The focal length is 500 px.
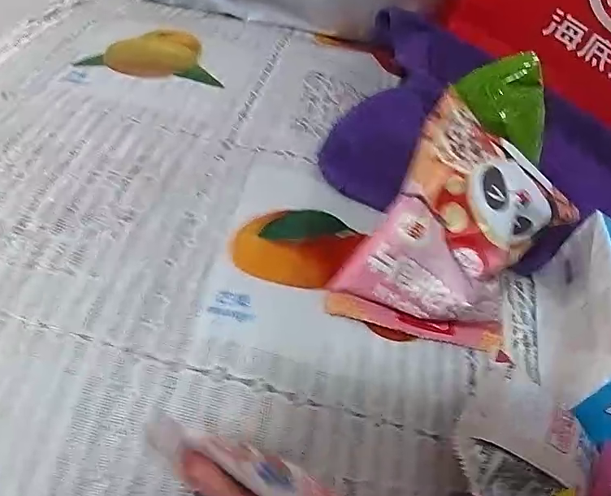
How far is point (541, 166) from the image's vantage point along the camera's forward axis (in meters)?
0.33

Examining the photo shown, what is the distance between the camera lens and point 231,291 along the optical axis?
0.18 m

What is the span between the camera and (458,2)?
355 millimetres

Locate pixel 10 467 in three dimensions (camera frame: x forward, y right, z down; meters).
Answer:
(0.113, -0.085, 0.056)

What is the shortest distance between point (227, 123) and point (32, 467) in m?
0.18

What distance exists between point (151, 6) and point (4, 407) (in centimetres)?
30.2

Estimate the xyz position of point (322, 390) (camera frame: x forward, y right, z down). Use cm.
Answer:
(16.0, 0.6, 4.7)

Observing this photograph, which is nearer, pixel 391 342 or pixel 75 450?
pixel 75 450

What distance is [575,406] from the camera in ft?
0.54

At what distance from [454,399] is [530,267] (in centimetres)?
9.6

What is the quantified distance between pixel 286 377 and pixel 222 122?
0.14 metres

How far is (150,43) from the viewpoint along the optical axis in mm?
286

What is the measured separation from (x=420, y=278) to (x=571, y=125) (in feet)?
0.94

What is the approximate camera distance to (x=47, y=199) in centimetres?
18.2

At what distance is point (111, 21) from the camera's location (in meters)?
0.30

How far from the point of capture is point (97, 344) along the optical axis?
0.15m

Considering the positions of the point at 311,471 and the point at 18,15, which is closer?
the point at 311,471

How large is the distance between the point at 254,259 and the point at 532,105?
0.680ft

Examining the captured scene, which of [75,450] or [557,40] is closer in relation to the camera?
[75,450]

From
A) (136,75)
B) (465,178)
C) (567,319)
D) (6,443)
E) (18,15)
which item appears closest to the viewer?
(6,443)

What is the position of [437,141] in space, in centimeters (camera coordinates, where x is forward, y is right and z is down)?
(18.0, 4.8, -4.1)

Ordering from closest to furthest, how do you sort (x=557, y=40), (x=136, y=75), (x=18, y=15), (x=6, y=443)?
(x=6, y=443), (x=136, y=75), (x=557, y=40), (x=18, y=15)

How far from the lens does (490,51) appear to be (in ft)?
1.20
